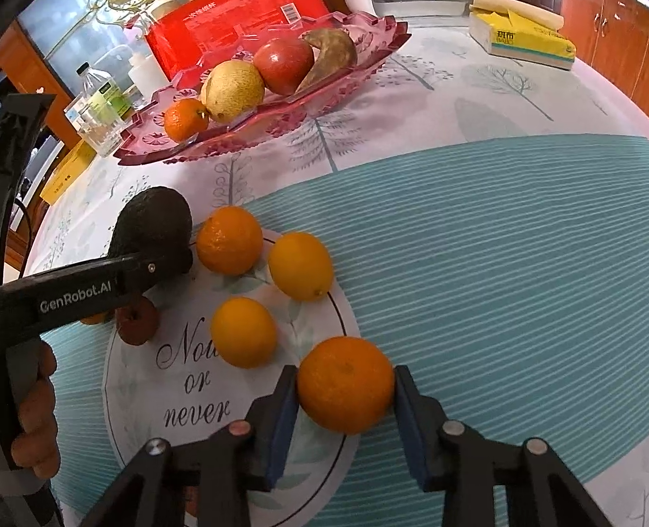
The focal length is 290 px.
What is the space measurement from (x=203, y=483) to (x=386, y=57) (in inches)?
8.12

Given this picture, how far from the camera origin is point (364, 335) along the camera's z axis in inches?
5.28

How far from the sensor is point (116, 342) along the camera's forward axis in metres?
0.18

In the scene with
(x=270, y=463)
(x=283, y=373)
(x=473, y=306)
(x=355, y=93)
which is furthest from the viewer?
(x=355, y=93)

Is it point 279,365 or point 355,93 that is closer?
point 279,365

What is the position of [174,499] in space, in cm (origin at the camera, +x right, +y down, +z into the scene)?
(-4.1, 5.8, 4.7)

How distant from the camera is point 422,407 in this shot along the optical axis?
7.9cm

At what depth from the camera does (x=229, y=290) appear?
0.17 meters

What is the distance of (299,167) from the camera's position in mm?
204

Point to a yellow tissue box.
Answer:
[519, 40]

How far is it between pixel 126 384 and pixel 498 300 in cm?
24.3

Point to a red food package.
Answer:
(231, 26)

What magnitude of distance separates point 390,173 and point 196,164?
0.19 m

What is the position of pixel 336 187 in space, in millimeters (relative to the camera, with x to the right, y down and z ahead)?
(8, -50, 185)

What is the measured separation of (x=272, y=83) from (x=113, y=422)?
313mm

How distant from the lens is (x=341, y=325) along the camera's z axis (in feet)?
0.46

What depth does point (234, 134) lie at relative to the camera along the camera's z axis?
5.60 inches

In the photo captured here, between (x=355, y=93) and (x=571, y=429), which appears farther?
(x=355, y=93)

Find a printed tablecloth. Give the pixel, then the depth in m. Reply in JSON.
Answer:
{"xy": [509, 238], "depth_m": 0.138}

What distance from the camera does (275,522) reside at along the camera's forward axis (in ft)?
0.32
